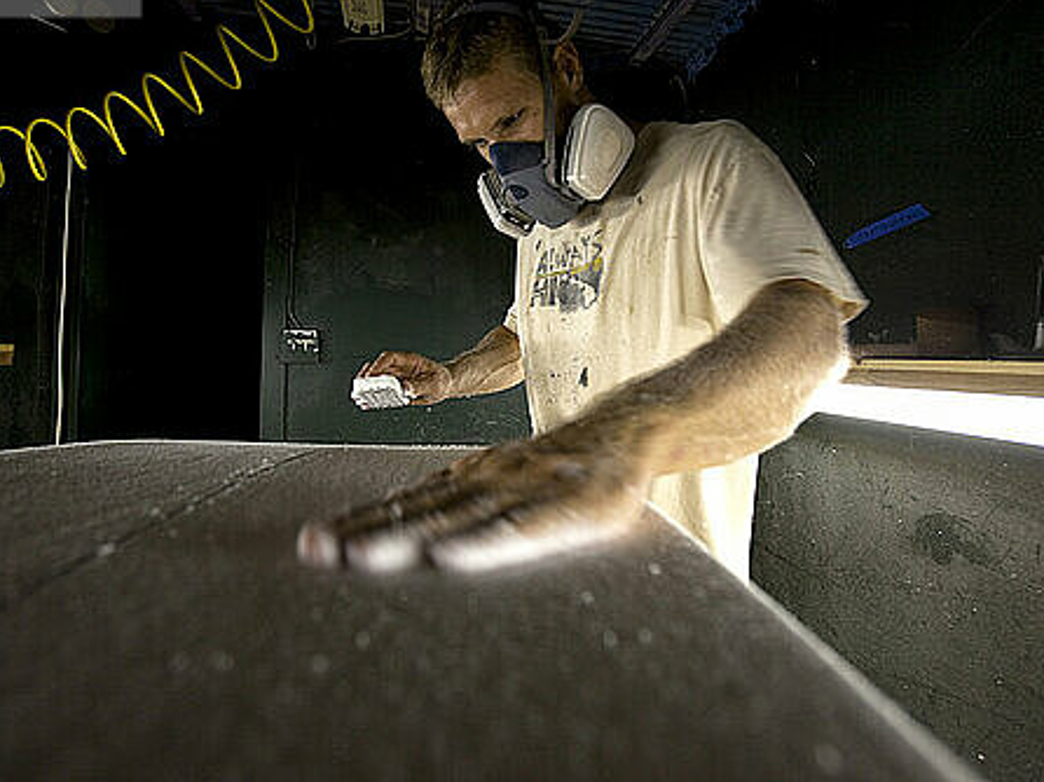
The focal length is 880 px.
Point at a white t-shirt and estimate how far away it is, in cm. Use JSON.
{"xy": [665, 291], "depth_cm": 117.5}
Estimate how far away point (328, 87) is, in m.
2.98
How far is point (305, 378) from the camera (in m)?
2.91
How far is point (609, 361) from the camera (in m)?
1.26
